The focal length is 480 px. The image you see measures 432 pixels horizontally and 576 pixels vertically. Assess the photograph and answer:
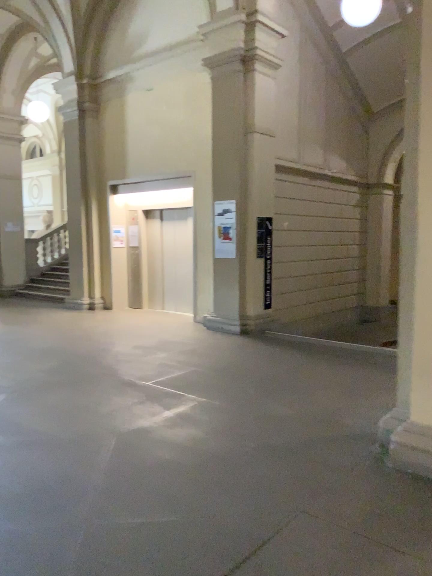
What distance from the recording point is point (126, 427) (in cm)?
371

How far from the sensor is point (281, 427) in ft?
12.1

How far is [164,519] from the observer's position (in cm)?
250

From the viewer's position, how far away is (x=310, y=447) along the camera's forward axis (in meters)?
3.33

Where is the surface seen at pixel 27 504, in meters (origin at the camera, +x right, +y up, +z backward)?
(-1.05, -1.20, -2.64)

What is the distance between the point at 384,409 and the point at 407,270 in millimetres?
1522

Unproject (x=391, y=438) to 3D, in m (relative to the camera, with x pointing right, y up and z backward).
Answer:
(1.13, -0.99, -3.10)

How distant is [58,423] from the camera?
382 cm

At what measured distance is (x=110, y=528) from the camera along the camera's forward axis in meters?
2.42

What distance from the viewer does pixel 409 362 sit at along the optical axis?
317cm

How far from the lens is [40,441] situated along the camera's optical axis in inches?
137

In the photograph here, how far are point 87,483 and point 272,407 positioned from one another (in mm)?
1793

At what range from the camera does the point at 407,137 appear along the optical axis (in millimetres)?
3172

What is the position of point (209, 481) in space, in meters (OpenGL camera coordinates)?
(-0.05, -1.17, -2.88)

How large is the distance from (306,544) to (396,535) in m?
0.45

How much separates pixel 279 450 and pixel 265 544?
40.4 inches

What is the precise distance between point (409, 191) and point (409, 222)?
0.21m
